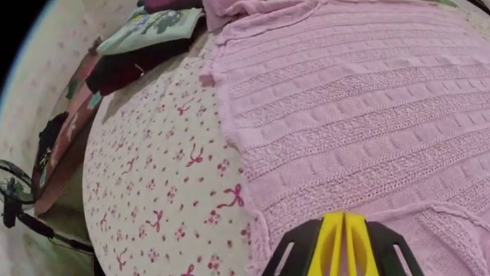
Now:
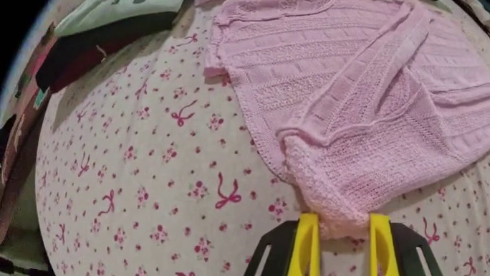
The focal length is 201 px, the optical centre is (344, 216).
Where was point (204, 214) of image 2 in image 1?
[177, 172]
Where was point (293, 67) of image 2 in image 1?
[262, 66]
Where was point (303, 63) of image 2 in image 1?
[270, 62]
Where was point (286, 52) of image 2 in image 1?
[261, 57]
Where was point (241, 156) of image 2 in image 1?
[209, 132]
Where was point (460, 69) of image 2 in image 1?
[449, 49]
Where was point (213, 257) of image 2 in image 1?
[174, 201]
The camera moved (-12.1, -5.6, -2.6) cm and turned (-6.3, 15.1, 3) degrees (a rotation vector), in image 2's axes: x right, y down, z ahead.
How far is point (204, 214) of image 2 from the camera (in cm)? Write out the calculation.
Same point in image 1: (177, 172)
Lens distortion: too large to triangulate
Estimated depth ≈ 14.8 cm
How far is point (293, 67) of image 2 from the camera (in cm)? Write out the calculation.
Same point in image 1: (262, 66)
Lens distortion: too large to triangulate
Estimated depth ≈ 18.8 cm
